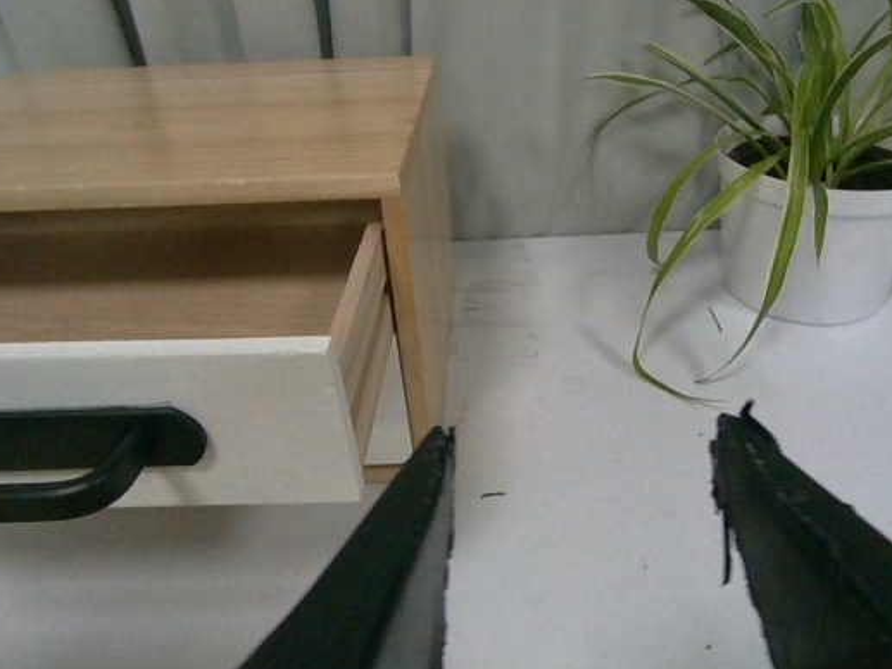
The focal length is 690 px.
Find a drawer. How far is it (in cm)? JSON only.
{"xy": [238, 316], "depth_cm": 37.3}
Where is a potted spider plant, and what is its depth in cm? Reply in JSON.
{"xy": [863, 168], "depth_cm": 56.0}
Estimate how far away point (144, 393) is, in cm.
24.0
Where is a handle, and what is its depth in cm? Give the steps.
Location: (0, 440)
Edges: (73, 411), (76, 516)
Apparent size = sqrt((76 - 73)**2 + (516 - 411)**2) = 105 px
Real size ~ 3.7 cm
Distance from the camera = focal length * real size / apparent size = 690 * 3.7 / 105 = 24.3 cm
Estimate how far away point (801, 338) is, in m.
0.557
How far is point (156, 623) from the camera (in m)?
0.363
